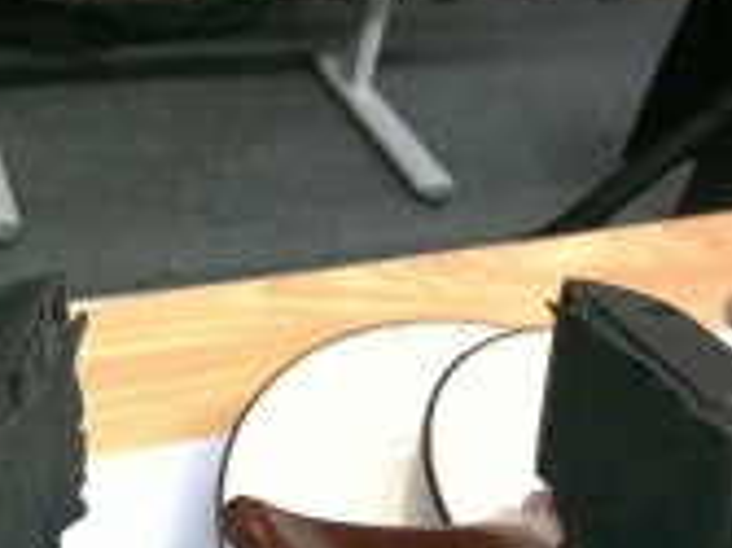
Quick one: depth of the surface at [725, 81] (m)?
Approximately 1.532 m
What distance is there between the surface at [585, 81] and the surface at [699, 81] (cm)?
Approximately 68.6 cm
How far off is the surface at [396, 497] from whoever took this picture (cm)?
Approximately 30.1 cm
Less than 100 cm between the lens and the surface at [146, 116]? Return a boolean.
False
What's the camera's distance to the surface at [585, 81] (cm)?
Approximately 221.1 cm
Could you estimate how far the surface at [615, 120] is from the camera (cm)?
Approximately 207.8 cm
